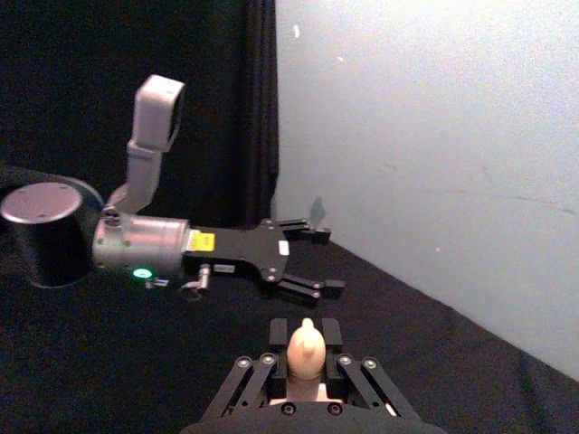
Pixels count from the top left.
Question: Going by depth from the camera, is pixel column 71, row 156 the nearer one relative to pixel column 471, row 316?
Answer: No.

Question: Estimate the true distance between pixel column 439, row 165 and pixel column 411, row 218. Give it in millimetres. Number only.
Answer: 99

Question: Compare pixel column 466, row 165 with pixel column 411, row 218: which one is closer to the camera?
Answer: pixel column 466, row 165

Question: Pixel column 439, row 165 vs pixel column 493, row 376: is the first one farther from the camera?
Answer: Yes.

Question: Is distance camera to pixel column 403, row 126 smaller than 330 mm?
Answer: No.

